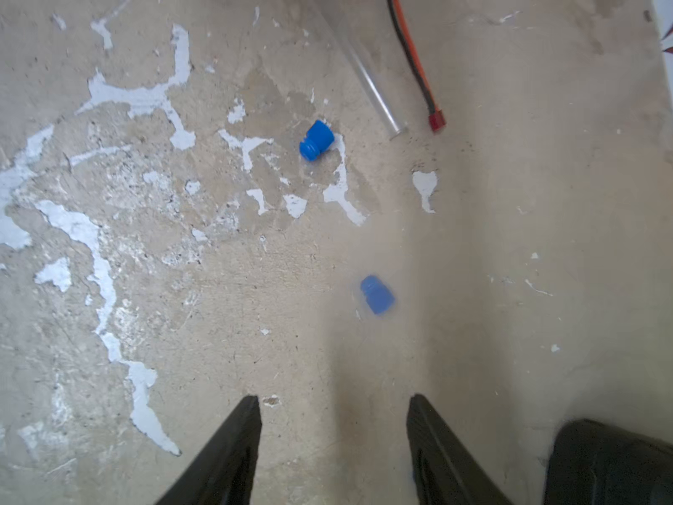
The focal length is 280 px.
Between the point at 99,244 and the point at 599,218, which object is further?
the point at 599,218

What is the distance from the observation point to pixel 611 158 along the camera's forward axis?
271 mm

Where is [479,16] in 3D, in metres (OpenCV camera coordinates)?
(0.120, -0.184, 0.238)

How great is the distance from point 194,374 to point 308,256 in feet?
0.292

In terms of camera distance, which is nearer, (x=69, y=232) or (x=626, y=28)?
(x=69, y=232)

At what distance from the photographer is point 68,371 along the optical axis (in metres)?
0.140

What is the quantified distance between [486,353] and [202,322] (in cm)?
19.7

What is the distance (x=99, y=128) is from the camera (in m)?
0.152

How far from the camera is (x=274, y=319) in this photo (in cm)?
17.0

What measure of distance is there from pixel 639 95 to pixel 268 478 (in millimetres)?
461

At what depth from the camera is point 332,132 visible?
175 mm

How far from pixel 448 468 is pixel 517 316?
0.196 m

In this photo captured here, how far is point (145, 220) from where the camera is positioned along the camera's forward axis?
155 mm

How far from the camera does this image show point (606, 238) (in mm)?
260

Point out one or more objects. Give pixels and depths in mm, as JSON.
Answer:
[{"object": "stopper", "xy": [376, 294], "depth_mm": 181}, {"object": "bench", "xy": [542, 263], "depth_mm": 235}]

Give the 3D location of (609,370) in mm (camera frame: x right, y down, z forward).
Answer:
(235, 95, 247)

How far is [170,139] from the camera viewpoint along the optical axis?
16.2 centimetres

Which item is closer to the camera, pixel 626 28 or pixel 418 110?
pixel 418 110
